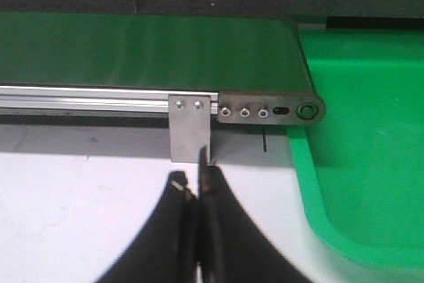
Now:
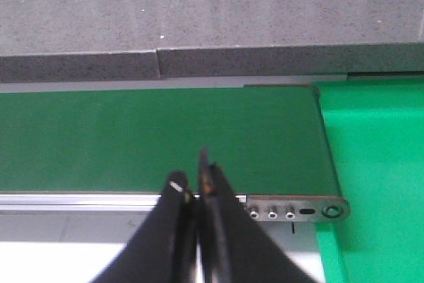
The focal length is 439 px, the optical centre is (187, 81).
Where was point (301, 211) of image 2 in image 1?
[274, 111]
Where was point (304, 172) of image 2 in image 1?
[280, 77]
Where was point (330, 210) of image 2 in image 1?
[305, 110]
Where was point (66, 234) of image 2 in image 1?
[22, 146]
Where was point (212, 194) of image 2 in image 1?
on the gripper
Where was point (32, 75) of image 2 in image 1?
[1, 3]
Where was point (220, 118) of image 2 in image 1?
[195, 37]
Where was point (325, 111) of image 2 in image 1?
hidden
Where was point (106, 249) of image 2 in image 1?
[64, 160]
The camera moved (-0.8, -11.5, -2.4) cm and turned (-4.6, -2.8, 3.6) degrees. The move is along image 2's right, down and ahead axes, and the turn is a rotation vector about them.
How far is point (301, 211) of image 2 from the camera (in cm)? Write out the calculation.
Same point in image 1: (274, 111)
Lens distortion: small
Corrected for the turn = (274, 111) rotated by (4.6, 2.8, -3.6) degrees = (297, 70)
Shift in y = 70 - 211 = -141 px
Pixels from centre = 70 - 81 = -11 px
Depth = (focal length * move down - pixels from centre * move ahead) / shift = (439 * (-11.5) - (-11) * (-2.4)) / (-141) = (-5048.5 - 26.4) / (-141) = -5074.9 / (-141) = 36.0 cm
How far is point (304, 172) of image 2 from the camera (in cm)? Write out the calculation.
Same point in image 1: (280, 77)
Lens distortion: small
Corrected for the turn = (280, 77) rotated by (4.6, 2.8, -3.6) degrees = (302, 35)
Shift in y = 35 - 172 = -137 px
Pixels from centre = 35 - 81 = -46 px
Depth = (focal length * move down - pixels from centre * move ahead) / shift = (439 * (-11.5) - (-46) * (-2.4)) / (-137) = (-5048.5 - 110.4) / (-137) = -5158.9 / (-137) = 37.7 cm
